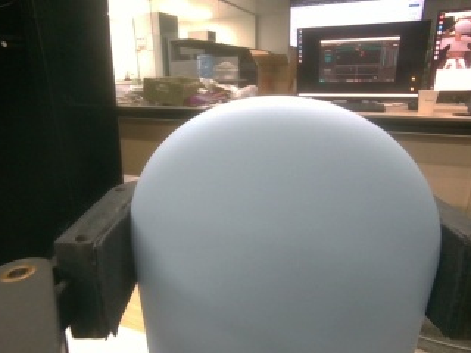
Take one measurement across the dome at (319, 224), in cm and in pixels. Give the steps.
Physical span ≈ 7.1 cm
Edges: (133, 224), (439, 224)
Span in pixels = 439 - 133 = 306 px
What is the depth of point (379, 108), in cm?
145.1
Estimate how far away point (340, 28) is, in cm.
156.2
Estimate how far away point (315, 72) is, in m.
1.67
